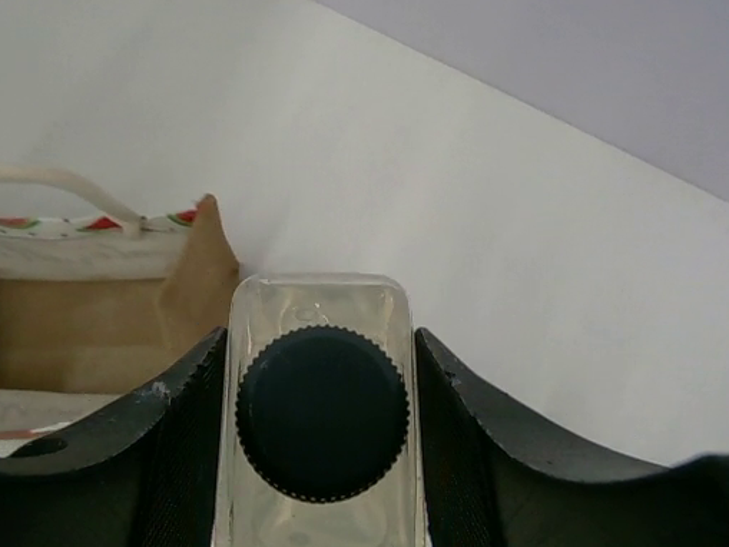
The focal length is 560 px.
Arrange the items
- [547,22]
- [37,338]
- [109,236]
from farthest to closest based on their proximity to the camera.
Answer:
1. [547,22]
2. [37,338]
3. [109,236]

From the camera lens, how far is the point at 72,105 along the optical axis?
0.514m

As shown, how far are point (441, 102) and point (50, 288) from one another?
1.310 feet

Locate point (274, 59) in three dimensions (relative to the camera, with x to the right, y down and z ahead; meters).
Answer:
(-0.091, -0.216, 0.557)

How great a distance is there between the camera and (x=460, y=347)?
18.99 inches

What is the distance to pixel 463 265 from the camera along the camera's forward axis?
50.7 centimetres

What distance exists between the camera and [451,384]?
0.341 ft

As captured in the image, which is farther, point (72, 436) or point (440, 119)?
point (440, 119)

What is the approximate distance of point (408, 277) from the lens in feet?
1.632

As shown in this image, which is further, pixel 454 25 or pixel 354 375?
pixel 454 25

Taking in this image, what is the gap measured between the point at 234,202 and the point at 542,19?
12.18 inches

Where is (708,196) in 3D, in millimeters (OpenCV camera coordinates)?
(337, -75, 561)

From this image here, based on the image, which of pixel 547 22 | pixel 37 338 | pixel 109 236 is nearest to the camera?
pixel 109 236

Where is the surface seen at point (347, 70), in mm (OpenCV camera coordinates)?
(-17, -205, 562)

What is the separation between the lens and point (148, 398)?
9.4 centimetres

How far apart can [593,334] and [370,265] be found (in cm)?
20.4

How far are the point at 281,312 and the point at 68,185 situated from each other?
0.194 meters

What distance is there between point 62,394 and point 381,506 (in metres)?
0.336

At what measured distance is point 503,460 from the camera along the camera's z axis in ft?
0.231

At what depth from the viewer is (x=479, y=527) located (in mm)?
79

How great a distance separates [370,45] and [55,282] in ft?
1.244

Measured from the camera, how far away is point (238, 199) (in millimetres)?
503

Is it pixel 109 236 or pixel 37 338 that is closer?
pixel 109 236
